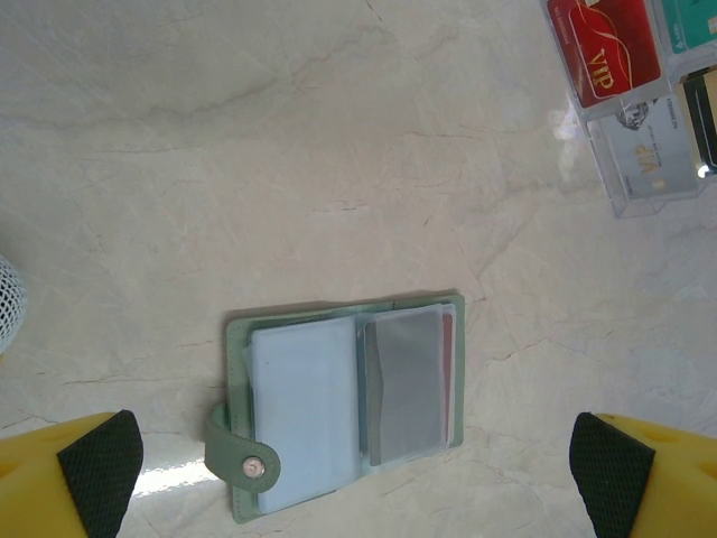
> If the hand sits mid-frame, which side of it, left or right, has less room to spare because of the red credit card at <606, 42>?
Right
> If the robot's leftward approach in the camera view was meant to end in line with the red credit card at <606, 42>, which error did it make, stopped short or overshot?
Overshot
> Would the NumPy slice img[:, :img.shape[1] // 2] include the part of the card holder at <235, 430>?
Yes
